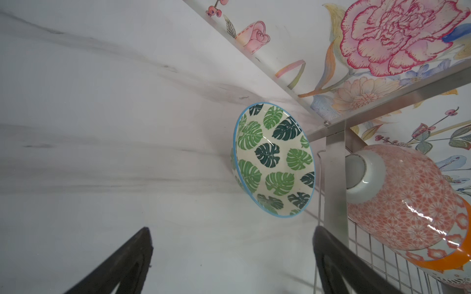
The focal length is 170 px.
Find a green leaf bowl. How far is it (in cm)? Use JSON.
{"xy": [275, 163], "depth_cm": 23.6}
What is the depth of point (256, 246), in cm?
19.7
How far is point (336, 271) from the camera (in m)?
0.077
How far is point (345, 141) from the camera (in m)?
0.244
